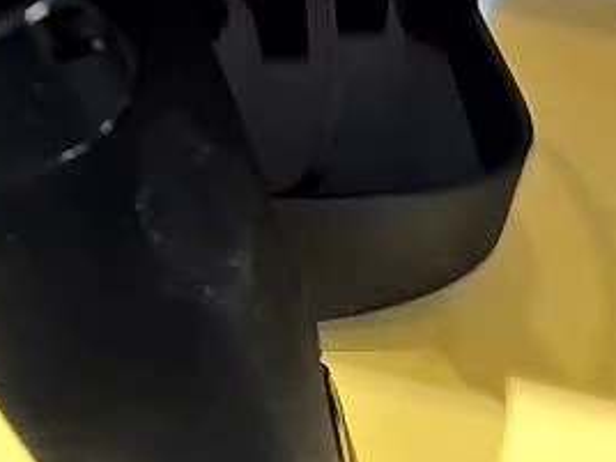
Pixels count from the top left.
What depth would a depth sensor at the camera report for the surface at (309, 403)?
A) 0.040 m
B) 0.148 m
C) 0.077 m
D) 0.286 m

C

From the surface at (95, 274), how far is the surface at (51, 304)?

0.005 m.

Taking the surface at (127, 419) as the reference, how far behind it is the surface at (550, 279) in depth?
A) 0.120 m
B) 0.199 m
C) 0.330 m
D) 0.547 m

A

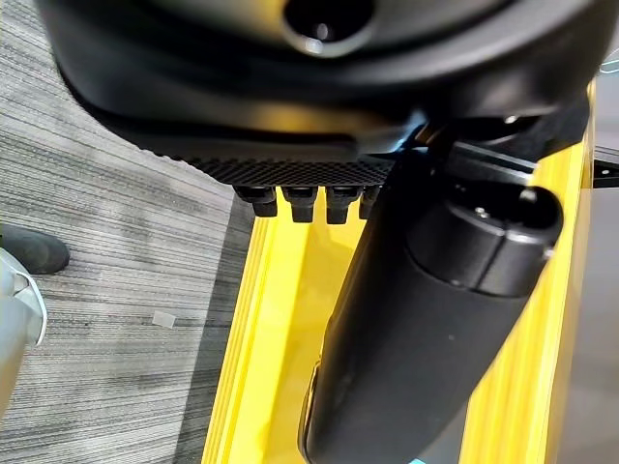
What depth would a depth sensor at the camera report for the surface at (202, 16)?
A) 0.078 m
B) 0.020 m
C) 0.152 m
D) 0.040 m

D

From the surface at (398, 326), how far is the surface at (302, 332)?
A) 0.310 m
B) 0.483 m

B

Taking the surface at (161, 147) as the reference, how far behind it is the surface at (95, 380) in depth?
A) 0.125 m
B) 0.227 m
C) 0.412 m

C

